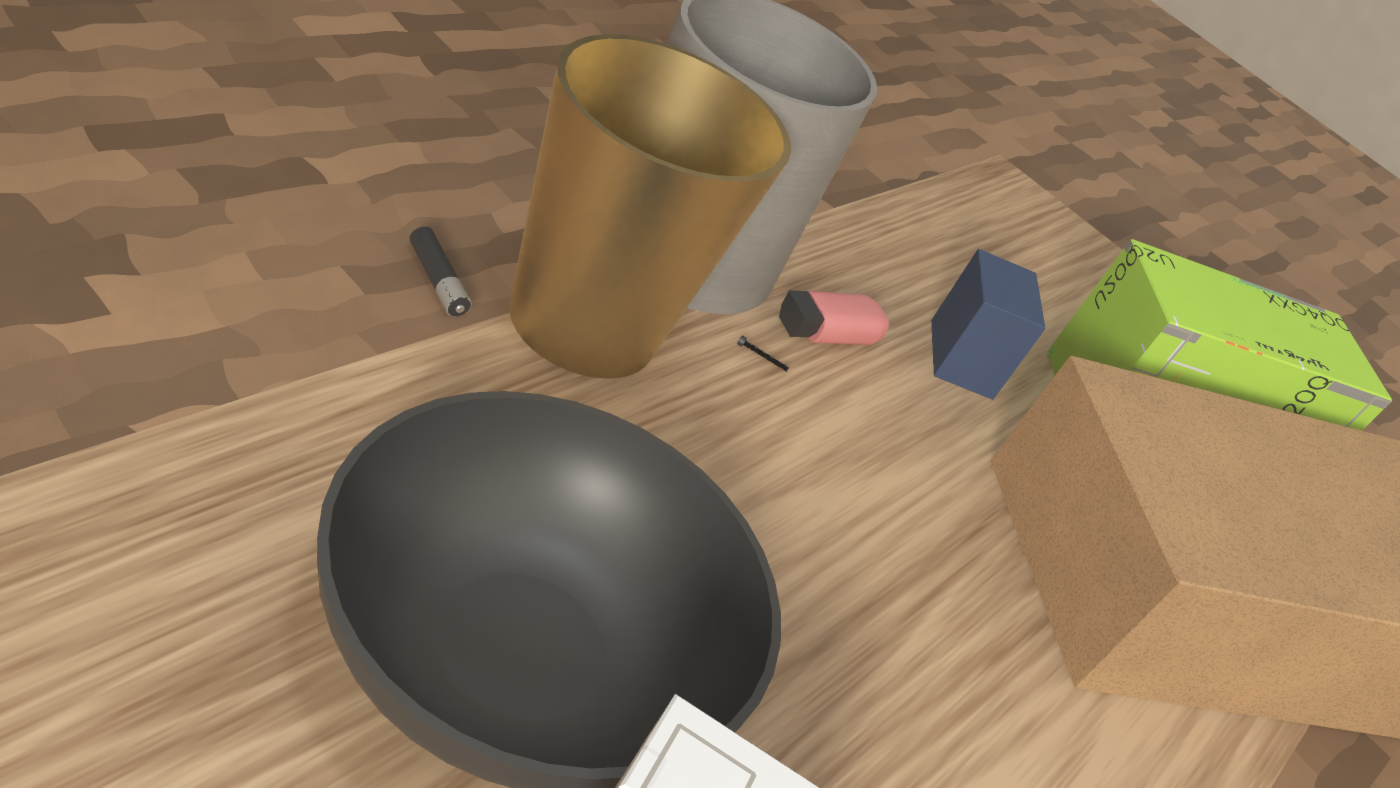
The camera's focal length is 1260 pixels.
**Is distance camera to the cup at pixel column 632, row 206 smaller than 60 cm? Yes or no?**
Yes

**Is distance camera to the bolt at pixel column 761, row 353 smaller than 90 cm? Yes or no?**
Yes

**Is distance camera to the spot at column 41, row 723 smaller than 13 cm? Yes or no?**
No

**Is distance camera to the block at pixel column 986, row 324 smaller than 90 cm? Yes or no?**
Yes

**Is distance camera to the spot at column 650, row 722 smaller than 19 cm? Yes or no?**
No

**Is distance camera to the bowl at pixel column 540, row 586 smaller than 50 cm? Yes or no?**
Yes

